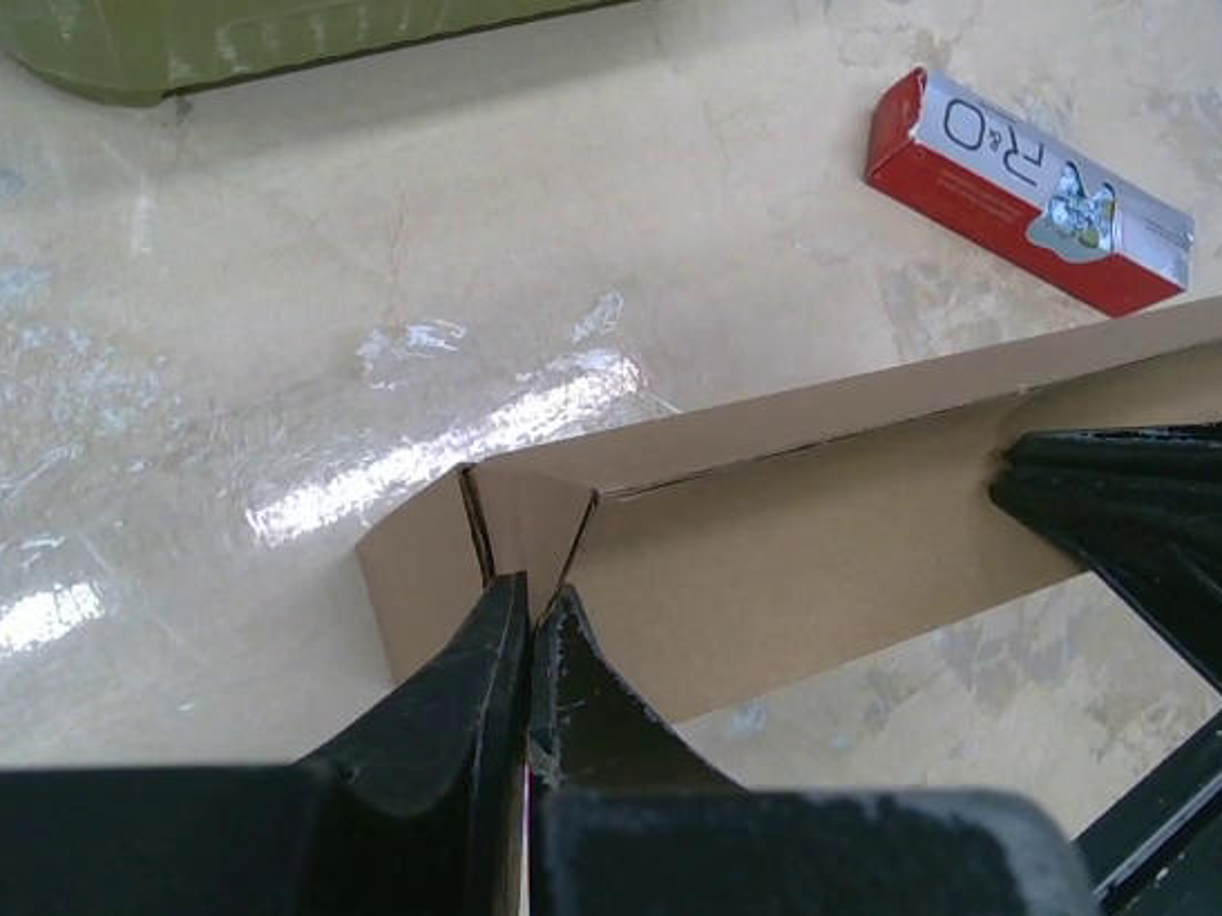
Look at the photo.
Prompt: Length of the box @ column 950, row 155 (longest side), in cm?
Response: About 19.2 centimetres

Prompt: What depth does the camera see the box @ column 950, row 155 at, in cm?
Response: About 42.2 centimetres

